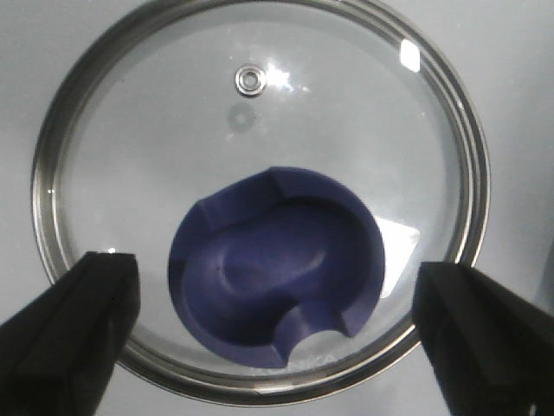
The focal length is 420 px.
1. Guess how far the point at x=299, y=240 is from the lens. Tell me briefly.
The camera is separated from the point at x=299, y=240 by 12.8 cm.
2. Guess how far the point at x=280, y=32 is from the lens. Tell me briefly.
The camera is separated from the point at x=280, y=32 by 15.8 cm.
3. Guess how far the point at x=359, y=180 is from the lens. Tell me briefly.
The camera is separated from the point at x=359, y=180 by 17.6 cm.
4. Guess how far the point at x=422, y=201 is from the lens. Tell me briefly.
The camera is separated from the point at x=422, y=201 by 18.0 cm.
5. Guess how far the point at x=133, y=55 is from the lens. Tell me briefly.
The camera is separated from the point at x=133, y=55 by 15.6 cm.
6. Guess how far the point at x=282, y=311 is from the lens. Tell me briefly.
The camera is separated from the point at x=282, y=311 by 13.0 cm.
